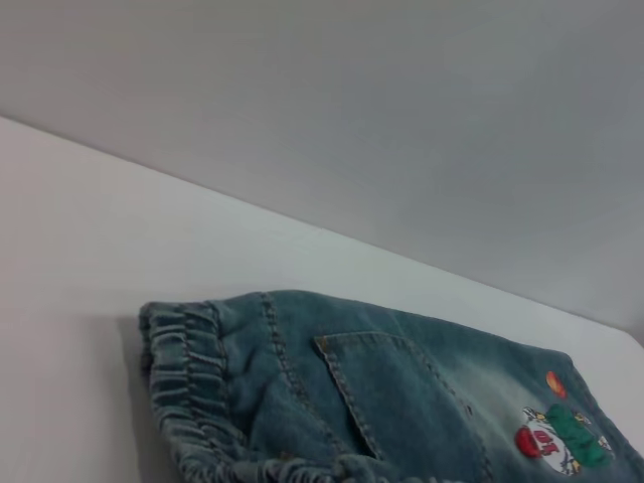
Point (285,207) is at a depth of 474 mm.
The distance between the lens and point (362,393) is 384 mm.
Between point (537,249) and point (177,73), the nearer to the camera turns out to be point (177,73).
